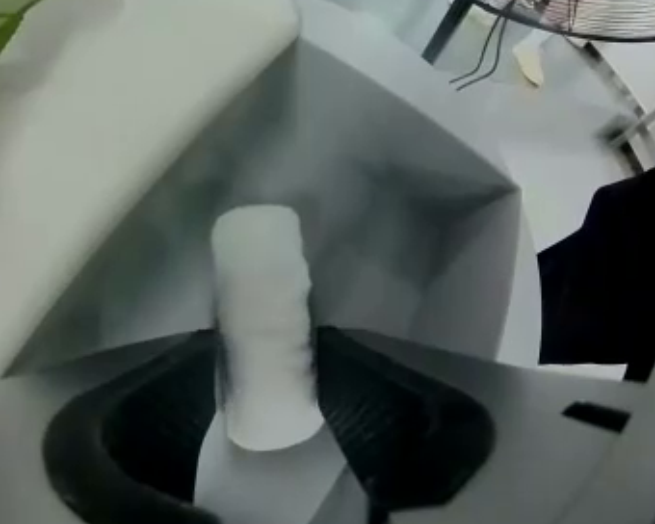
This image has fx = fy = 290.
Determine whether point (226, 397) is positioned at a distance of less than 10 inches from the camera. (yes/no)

yes

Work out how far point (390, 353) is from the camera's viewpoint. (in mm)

approximately 87 millimetres

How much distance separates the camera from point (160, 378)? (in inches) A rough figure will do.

approximately 3 inches

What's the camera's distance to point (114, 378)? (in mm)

approximately 59 millimetres

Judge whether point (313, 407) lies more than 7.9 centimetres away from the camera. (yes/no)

yes

